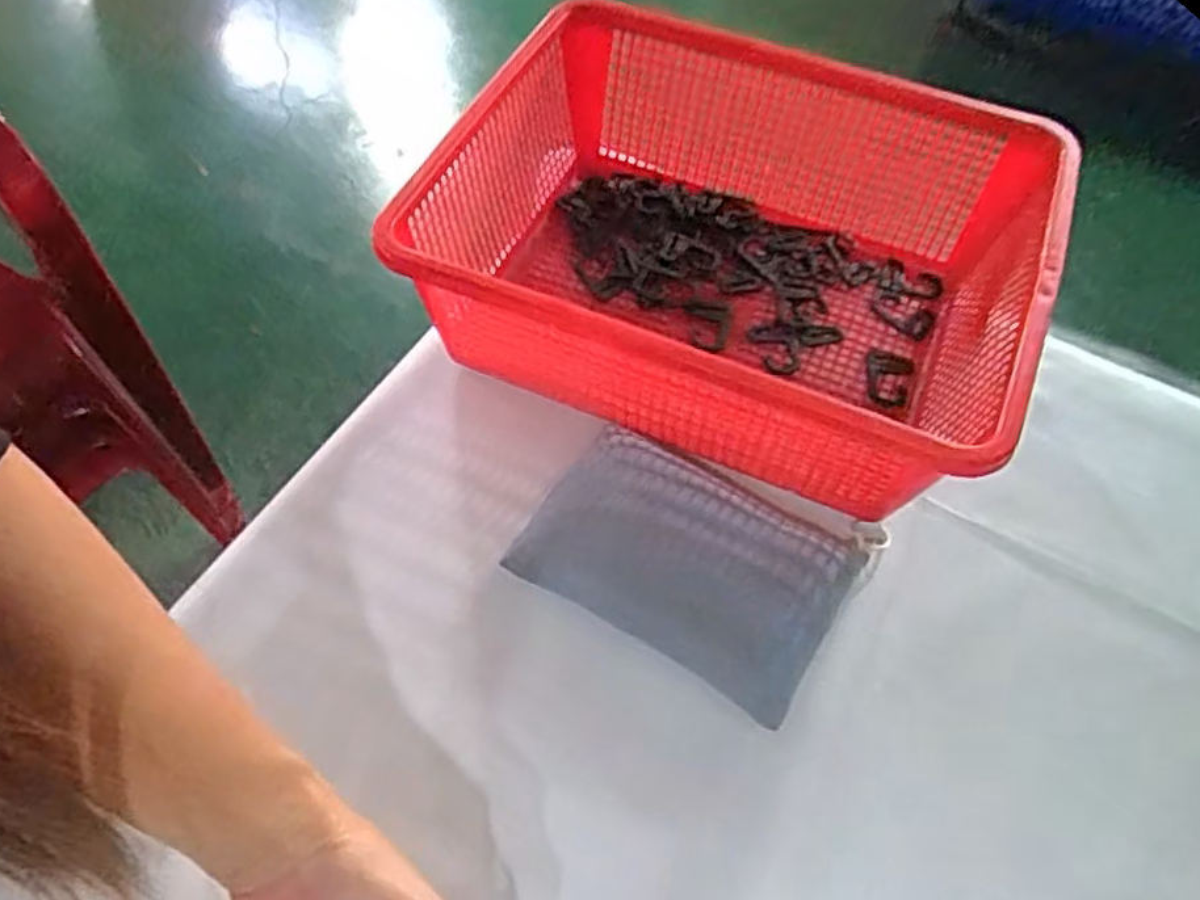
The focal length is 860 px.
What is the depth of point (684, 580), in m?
0.46
